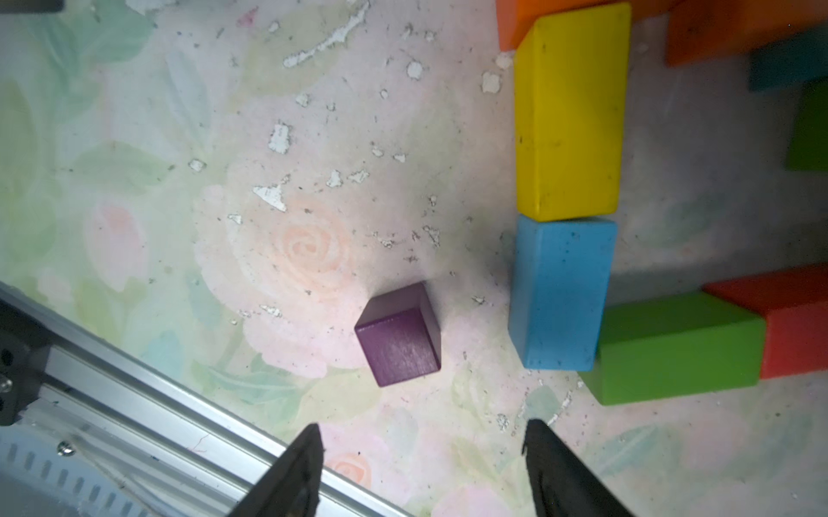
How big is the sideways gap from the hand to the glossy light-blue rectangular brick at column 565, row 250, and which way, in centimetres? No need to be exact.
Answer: 5 cm to the right
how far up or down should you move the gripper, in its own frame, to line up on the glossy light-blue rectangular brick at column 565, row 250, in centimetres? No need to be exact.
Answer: 4 cm up
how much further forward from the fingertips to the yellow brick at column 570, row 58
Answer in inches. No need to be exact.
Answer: approximately 2 in
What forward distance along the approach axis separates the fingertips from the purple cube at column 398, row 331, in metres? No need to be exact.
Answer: approximately 0.03 m
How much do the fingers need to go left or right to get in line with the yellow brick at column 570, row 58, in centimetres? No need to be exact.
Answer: 5 cm to the right
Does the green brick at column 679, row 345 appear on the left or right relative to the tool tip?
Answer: right
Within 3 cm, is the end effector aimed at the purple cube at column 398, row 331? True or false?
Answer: true
